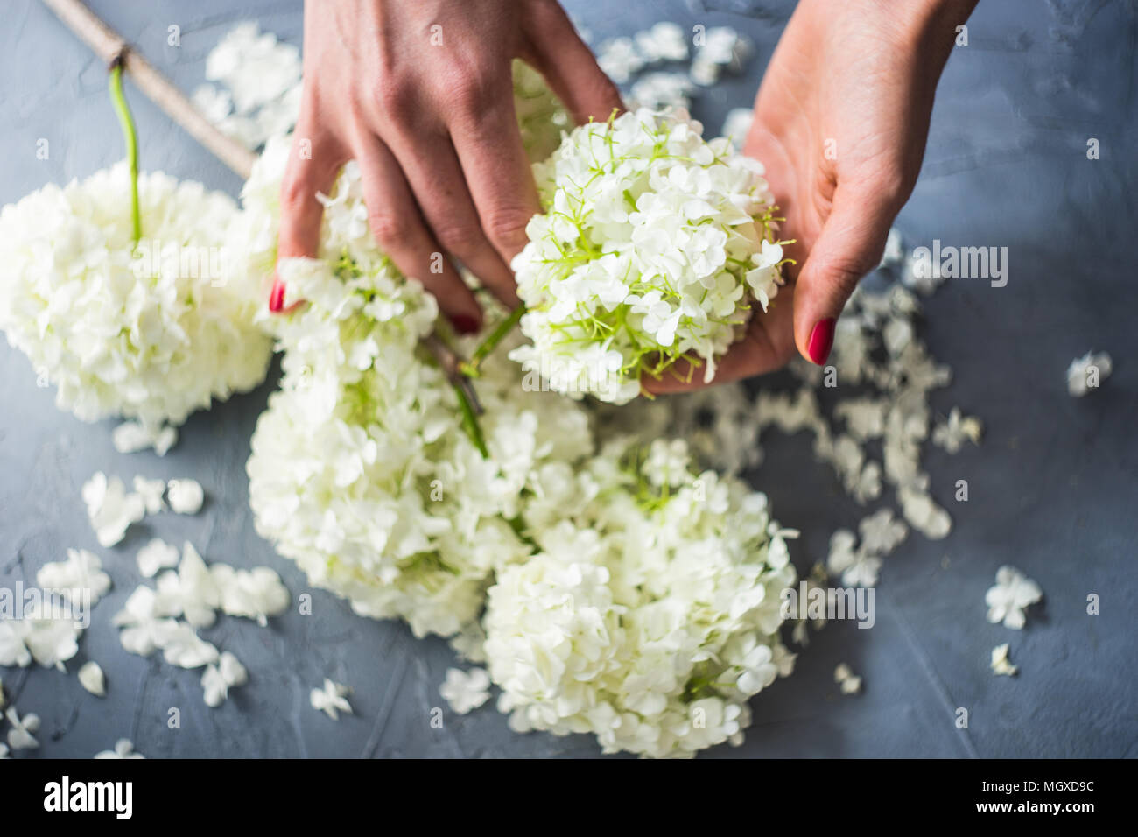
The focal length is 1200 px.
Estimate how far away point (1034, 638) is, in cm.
46.9
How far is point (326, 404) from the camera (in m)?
0.399
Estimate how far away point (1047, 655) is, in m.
0.468
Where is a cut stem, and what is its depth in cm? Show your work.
Pixel: (131, 143)
Edges: (115, 58), (136, 245)
Apparent span = √((136 - 115)² + (245 - 58)²) = 188 px
Physical span ≈ 7.0 cm
Distance = focal length · physical span / apparent span = 1200 · 7.0 / 188 = 44.7 cm
